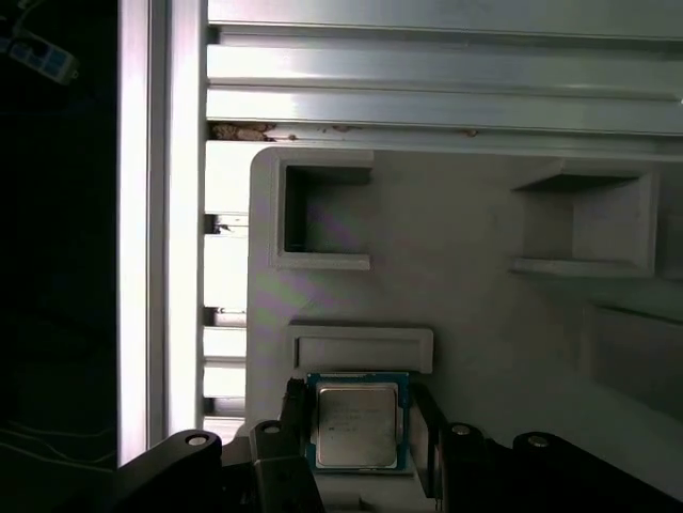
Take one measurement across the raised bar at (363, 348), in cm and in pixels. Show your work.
Real size: about 5.5 cm
Edge pixels: (292, 348), (433, 348)
Apparent size = 433 - 292 = 141 px
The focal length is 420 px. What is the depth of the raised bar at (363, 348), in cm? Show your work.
Depth = focal length * real size / apparent size = 420 * 5.5 / 141 = 16.4 cm
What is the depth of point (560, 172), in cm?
14.0
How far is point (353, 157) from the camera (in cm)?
13.8
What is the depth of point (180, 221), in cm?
18.3
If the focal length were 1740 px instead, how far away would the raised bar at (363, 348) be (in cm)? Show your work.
Depth = focal length * real size / apparent size = 1740 * 5.5 / 141 = 67.9 cm
